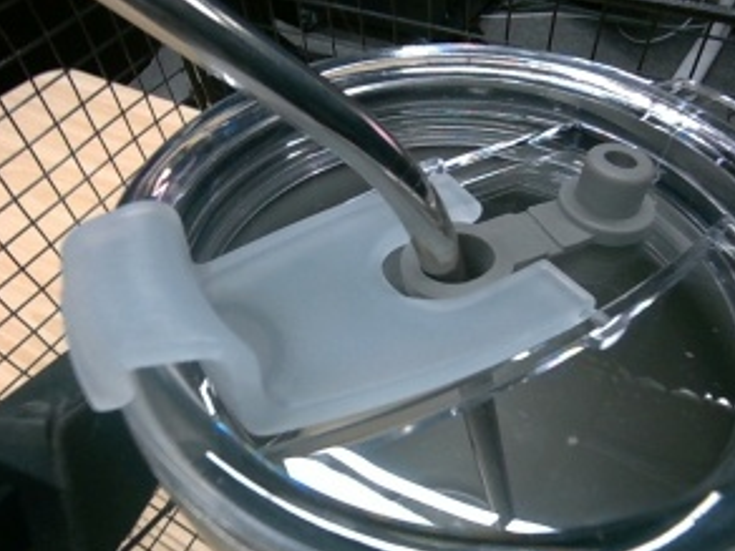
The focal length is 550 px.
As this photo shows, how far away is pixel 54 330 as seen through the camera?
0.31 m

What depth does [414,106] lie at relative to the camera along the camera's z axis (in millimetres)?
130

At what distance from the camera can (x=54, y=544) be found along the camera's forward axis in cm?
6.5

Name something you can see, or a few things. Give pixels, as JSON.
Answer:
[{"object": "small grey plug", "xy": [612, 177]}]

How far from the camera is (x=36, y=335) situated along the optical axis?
302 millimetres

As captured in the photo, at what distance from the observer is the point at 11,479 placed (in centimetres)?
6.3

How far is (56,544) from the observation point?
6.5cm
